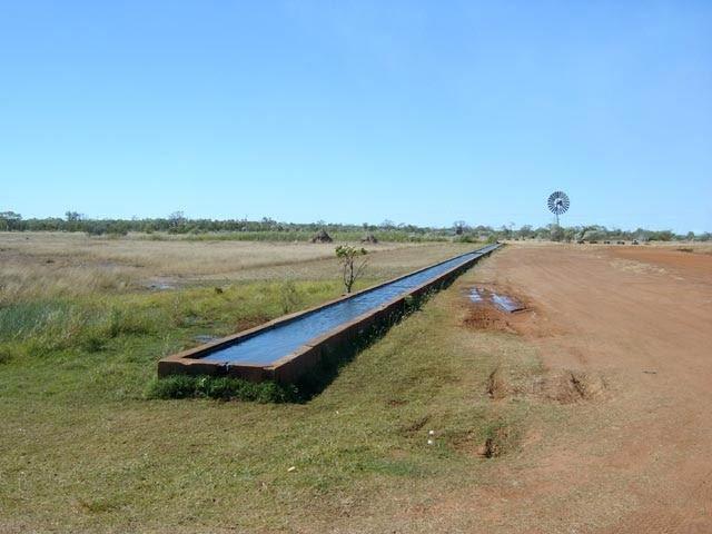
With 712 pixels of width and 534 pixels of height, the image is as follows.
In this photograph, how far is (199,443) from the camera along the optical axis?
6367 millimetres

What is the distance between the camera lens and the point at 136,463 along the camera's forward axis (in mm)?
5848

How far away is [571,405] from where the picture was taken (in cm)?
779

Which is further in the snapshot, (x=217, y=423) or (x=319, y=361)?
(x=319, y=361)

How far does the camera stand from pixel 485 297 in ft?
65.5

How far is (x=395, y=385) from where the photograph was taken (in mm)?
8594

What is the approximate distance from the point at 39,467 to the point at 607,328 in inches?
426

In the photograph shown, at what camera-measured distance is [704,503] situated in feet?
16.3

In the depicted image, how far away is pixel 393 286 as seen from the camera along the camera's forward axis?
21562 mm

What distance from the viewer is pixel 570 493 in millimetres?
5160

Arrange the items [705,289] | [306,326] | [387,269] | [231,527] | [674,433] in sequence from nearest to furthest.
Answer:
[231,527] → [674,433] → [306,326] → [705,289] → [387,269]

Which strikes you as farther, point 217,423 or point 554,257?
point 554,257

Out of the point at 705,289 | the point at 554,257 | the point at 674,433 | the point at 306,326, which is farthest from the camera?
the point at 554,257

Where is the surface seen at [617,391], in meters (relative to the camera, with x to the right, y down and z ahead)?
(3.15, 1.49, 8.41)

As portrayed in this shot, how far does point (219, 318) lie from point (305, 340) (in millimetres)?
4719

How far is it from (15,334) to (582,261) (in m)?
34.0

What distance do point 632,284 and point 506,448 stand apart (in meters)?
19.8

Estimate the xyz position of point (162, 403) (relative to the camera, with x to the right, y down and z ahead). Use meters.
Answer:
(-2.15, 1.52, 7.81)

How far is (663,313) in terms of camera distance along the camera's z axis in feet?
52.6

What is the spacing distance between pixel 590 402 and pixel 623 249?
53.2m

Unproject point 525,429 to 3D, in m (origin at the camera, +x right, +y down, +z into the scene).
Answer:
(1.64, 1.58, 6.78)

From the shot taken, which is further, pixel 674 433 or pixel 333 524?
pixel 674 433

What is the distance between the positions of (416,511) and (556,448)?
6.48 ft
